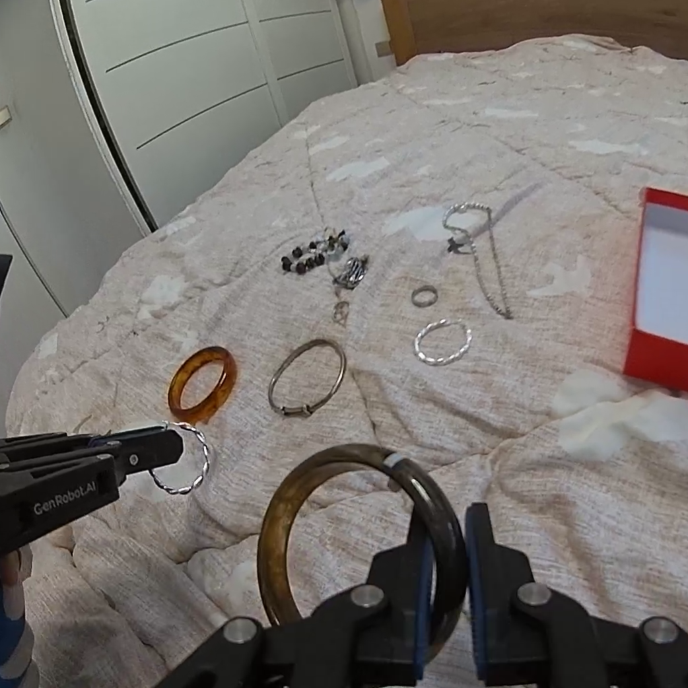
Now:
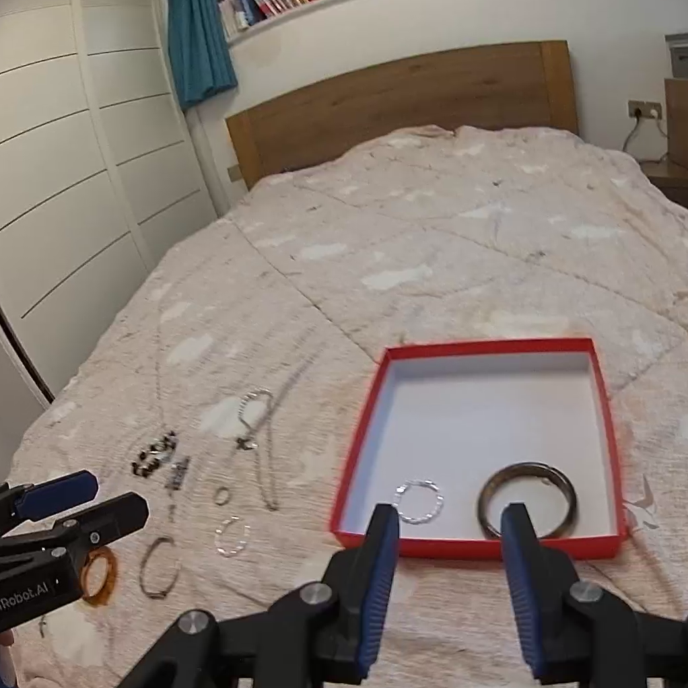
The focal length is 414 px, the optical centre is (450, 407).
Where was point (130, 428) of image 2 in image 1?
[278, 229]
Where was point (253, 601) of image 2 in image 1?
[477, 423]
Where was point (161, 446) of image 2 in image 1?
[325, 245]
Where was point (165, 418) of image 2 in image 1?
[328, 223]
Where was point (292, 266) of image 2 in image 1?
[477, 120]
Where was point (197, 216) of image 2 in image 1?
[339, 82]
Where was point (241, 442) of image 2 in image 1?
[453, 245]
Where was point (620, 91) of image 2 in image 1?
out of view
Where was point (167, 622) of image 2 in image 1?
[316, 443]
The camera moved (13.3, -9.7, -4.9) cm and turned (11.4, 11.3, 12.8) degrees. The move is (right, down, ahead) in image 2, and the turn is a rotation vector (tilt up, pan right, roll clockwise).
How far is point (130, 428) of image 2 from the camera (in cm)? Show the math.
In image 1: (278, 229)
Lens distortion: too large to triangulate
Depth ≈ 45.7 cm
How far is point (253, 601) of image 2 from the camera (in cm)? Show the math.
In image 1: (477, 423)
Lens distortion: too large to triangulate
Depth ≈ 27.2 cm
